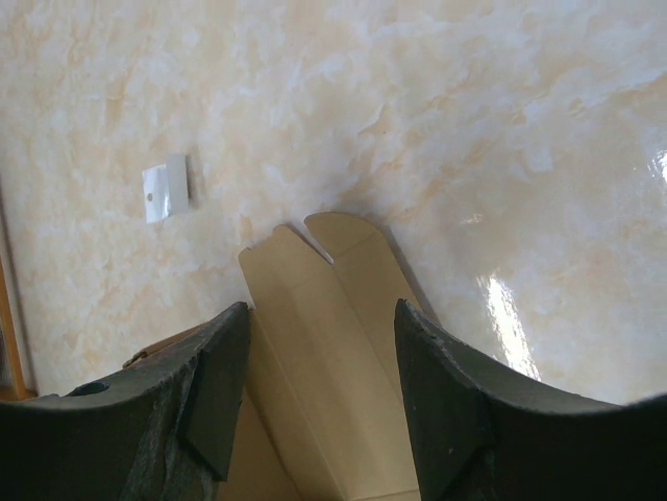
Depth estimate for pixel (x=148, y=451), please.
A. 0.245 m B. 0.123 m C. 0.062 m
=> C
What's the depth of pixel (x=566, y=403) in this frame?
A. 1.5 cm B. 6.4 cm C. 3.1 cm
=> B
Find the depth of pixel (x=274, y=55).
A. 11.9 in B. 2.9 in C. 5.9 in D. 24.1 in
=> A
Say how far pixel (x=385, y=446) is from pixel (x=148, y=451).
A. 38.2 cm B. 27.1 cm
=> B
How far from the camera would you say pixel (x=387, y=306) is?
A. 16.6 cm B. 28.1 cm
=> B
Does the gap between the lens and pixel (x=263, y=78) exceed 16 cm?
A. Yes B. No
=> A
